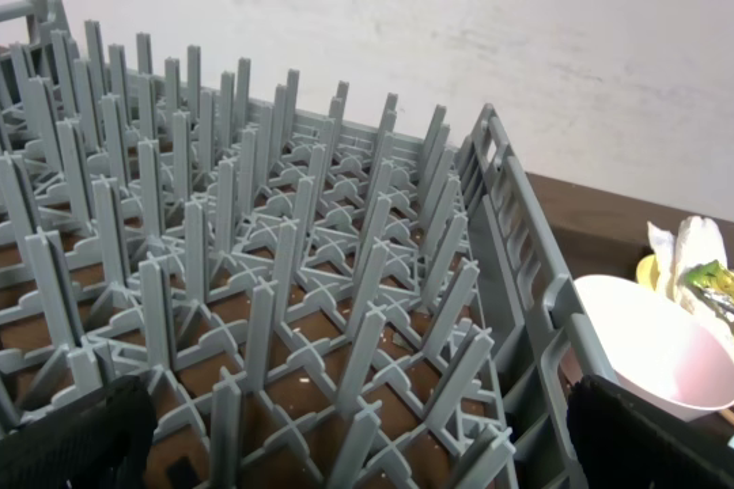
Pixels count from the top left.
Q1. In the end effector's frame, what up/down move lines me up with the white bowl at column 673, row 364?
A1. It's 15.2 centimeters down.

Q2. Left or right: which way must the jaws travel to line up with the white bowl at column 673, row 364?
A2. Right for the white bowl at column 673, row 364.

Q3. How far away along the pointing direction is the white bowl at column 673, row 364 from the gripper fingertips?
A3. The white bowl at column 673, row 364 is 18.5 centimeters ahead.

